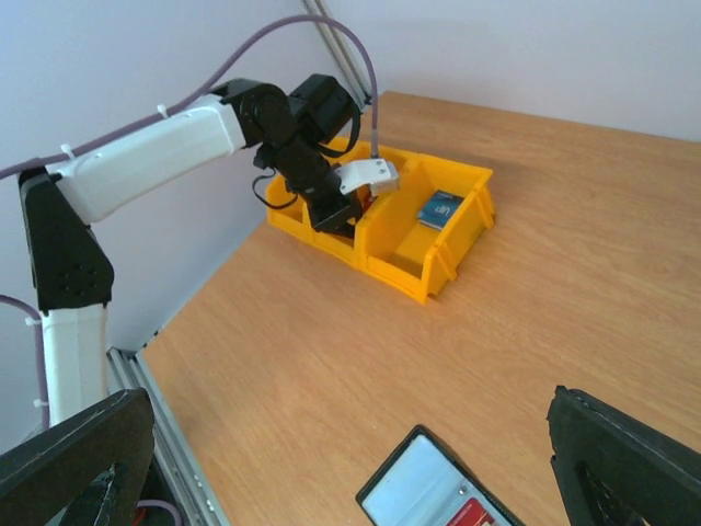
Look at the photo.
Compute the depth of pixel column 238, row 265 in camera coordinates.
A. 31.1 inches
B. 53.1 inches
A.
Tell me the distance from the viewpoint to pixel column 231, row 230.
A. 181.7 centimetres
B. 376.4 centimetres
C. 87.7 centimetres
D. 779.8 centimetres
C.
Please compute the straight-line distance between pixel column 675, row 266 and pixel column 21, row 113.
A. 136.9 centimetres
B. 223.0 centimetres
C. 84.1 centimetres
C.
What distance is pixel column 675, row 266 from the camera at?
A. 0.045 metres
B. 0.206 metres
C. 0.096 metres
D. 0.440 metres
D.
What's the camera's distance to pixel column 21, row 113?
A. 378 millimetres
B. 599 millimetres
B.
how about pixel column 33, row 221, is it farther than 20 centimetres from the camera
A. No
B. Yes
B.
